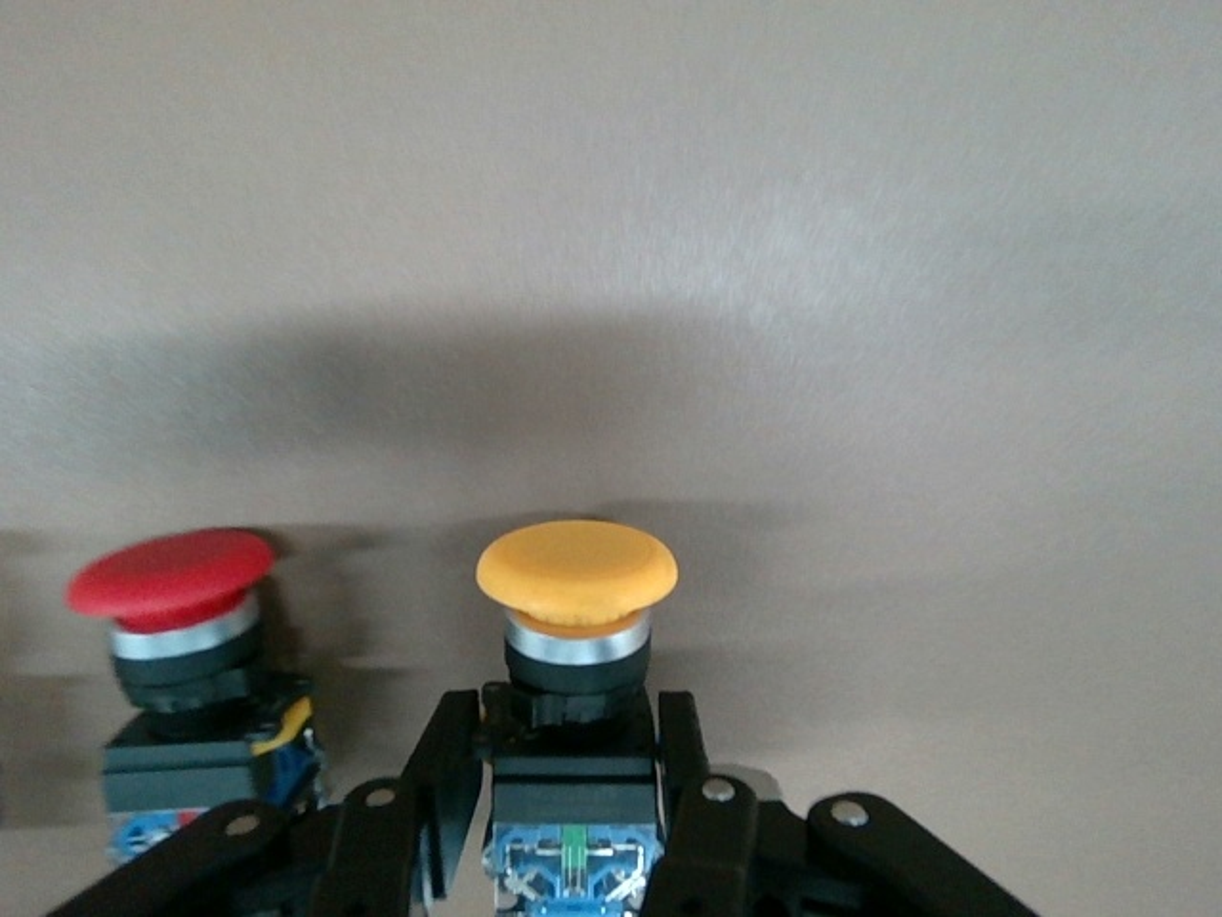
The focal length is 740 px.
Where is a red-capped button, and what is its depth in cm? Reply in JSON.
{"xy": [176, 581], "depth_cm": 15.0}
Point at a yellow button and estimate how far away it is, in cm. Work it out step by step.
Location: (575, 572)
Opposite edges: (478, 574), (676, 574)
Size in pixels = 676 - 478 = 198 px
Real size ≈ 4.0 cm
Distance from the camera = focal length · real size / size in pixels = 740 · 4.0 / 198 = 14.9 cm
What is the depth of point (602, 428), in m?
0.171
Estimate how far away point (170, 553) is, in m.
0.161
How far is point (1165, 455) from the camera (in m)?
0.174
